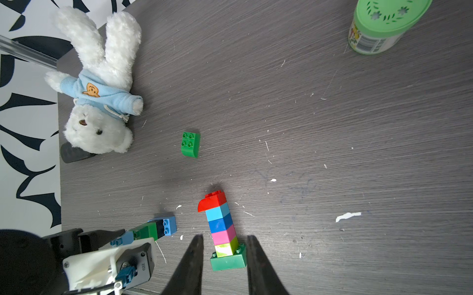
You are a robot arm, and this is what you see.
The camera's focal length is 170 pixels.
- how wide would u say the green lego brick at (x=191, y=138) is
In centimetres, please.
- about 3.7 cm
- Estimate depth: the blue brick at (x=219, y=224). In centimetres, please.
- about 28.8 cm
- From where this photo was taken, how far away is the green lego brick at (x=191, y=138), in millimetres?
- about 336 mm
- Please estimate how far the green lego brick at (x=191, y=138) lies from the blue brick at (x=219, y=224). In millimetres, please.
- about 162 mm
